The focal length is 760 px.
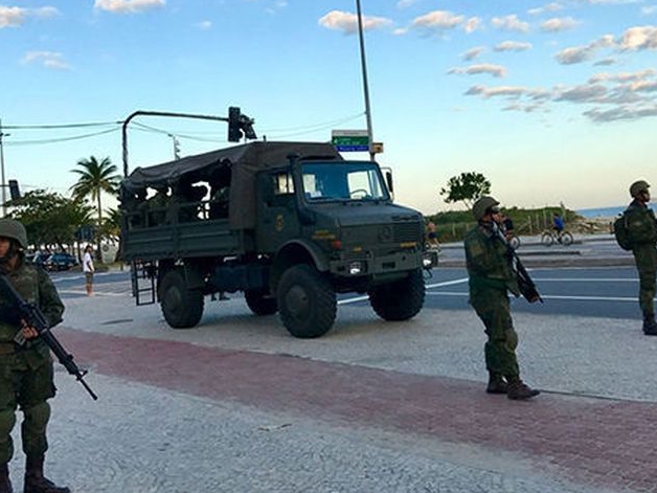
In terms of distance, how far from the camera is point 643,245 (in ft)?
29.8

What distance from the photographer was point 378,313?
41.6ft

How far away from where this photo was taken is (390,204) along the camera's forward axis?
469 inches

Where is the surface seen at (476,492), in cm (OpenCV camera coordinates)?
(87, 145, 447)

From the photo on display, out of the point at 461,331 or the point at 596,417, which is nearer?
the point at 596,417

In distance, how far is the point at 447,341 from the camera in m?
10.1

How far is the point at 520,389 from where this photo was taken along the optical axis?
653 cm

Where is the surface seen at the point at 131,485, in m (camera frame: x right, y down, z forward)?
(-1.31, 1.58, 5.09)

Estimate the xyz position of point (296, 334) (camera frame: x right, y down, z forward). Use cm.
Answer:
(-47, 129, 1123)

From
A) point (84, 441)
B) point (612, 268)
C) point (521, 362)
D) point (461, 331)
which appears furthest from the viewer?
point (612, 268)

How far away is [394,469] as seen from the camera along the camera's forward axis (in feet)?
16.4

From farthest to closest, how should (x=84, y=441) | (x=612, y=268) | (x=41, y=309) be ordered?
(x=612, y=268) → (x=84, y=441) → (x=41, y=309)

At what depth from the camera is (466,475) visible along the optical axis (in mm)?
4777

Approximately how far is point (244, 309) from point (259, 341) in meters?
5.05

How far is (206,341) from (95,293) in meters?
15.0

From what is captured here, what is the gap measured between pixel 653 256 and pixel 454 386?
341cm

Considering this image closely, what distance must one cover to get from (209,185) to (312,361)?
16.1 feet

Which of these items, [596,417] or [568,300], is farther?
[568,300]

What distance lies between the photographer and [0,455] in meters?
4.68

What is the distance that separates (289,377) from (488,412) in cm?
280

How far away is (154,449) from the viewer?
5.93 m

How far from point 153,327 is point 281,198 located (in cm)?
459

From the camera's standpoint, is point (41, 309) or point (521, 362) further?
point (521, 362)
